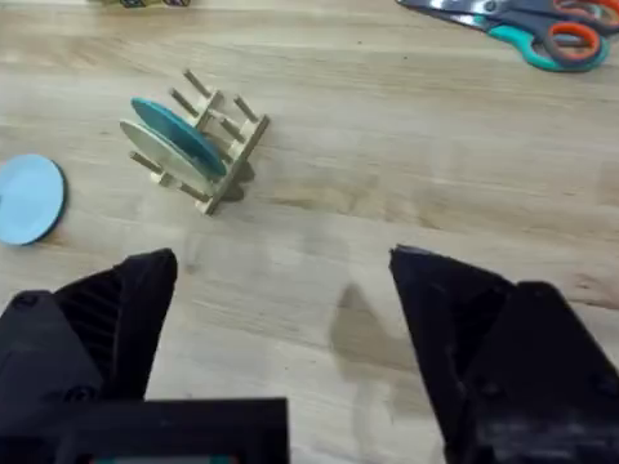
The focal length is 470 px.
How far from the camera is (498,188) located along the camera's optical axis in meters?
0.458

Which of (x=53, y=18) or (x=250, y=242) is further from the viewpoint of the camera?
(x=53, y=18)

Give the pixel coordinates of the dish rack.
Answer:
[228,155]

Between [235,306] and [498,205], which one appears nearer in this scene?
[498,205]

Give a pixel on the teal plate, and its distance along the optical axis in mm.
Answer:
(173, 130), 410 mm

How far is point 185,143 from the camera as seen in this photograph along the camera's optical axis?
418mm

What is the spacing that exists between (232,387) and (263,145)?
257 millimetres

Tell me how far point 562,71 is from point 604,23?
0.161 feet

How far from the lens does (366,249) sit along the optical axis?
47.1cm

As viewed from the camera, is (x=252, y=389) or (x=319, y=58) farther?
(x=319, y=58)

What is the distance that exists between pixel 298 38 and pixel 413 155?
0.192 m

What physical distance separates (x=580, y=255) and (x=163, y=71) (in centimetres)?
48.9

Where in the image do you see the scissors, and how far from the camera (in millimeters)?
(531, 25), 462 millimeters

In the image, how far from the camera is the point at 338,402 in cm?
44.9

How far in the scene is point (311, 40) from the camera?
0.530 m

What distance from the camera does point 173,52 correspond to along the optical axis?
1.854ft

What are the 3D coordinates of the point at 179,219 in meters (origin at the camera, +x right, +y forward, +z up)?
(-0.145, 0.519, 0.014)

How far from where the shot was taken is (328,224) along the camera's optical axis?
1.588ft

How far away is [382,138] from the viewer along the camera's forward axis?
19.31 inches

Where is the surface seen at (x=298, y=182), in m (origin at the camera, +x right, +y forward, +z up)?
(-0.012, 0.499, 0.053)
